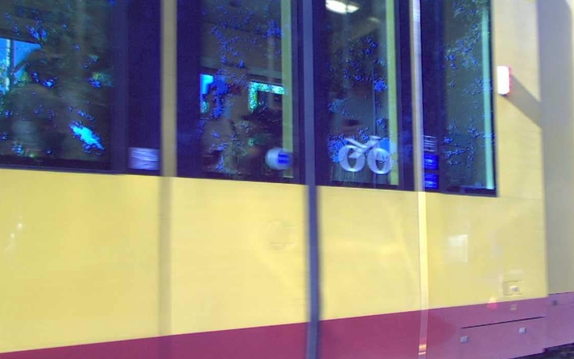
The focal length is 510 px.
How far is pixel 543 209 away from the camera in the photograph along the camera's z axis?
376 centimetres

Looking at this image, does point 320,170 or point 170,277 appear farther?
point 320,170

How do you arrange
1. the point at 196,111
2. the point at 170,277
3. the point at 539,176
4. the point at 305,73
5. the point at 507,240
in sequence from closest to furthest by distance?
the point at 170,277 → the point at 196,111 → the point at 305,73 → the point at 507,240 → the point at 539,176

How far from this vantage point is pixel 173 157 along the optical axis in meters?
2.16

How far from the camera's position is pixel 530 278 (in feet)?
11.5

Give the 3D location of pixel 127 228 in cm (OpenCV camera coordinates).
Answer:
(-66, 19, 206)

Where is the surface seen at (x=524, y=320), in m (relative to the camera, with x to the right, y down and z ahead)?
(1.63, 0.93, 3.50)

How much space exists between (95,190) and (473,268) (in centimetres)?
233

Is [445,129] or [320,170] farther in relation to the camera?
[445,129]

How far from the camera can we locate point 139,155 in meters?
2.12

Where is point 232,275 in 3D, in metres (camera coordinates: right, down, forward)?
(-0.25, 0.42, 2.29)

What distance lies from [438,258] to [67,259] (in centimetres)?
208

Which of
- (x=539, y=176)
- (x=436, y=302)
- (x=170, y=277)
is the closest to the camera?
(x=170, y=277)

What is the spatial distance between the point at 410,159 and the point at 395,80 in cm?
43

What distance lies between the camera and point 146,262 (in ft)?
6.83

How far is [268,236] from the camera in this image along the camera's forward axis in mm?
2414

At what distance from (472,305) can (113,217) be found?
2.27 meters

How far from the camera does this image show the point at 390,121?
2.93 m

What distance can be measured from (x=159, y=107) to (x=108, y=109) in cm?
22

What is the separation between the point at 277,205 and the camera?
2.47 metres

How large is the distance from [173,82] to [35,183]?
0.72 metres

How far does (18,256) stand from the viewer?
6.00ft
